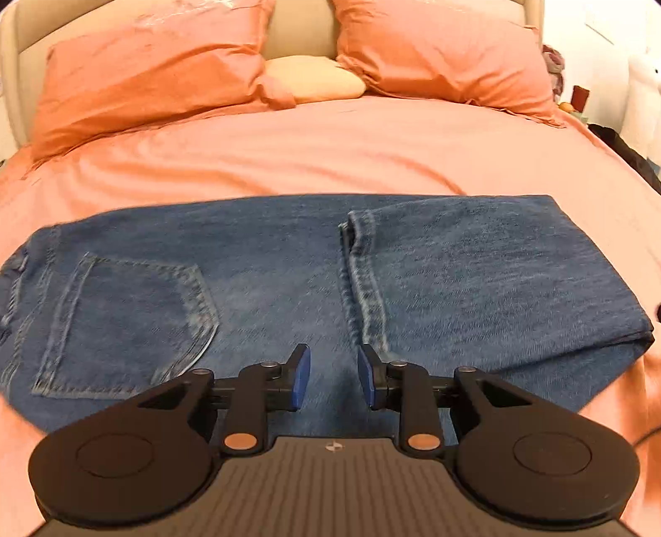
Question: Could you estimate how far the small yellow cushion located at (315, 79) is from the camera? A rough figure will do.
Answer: 56 cm

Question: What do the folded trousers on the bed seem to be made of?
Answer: Blue denim

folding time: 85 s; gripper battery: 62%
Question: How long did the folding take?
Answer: The folding took 85 s.

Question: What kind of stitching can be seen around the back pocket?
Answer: The pocket is edged with lines of visible stitching and faded seams.

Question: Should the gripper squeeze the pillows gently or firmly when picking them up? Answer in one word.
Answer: Gently

